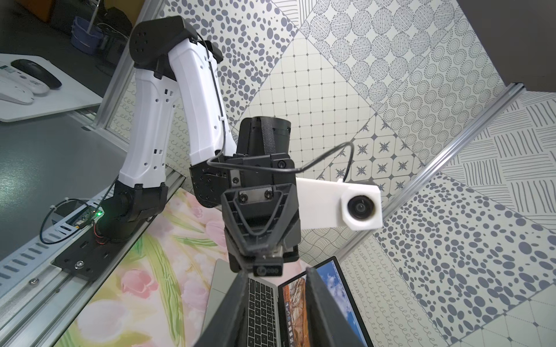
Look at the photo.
Estimate how far from the lens the point at [461, 115] is.
1. 31.7 cm
2. 68.3 cm
2
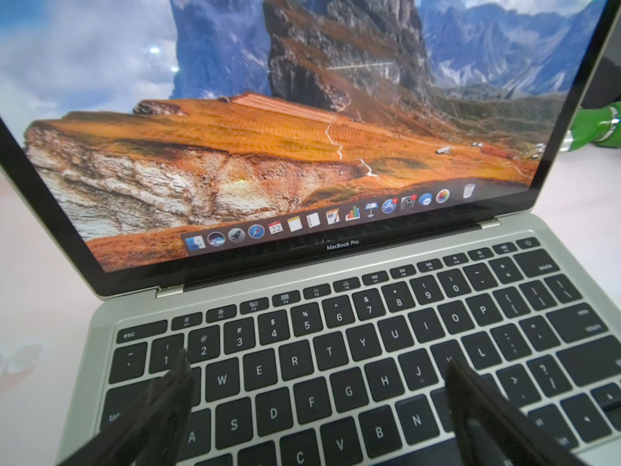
Estimate how far from the lens the point at [451, 89] is.
1. 13.3 cm
2. 9.1 cm
1
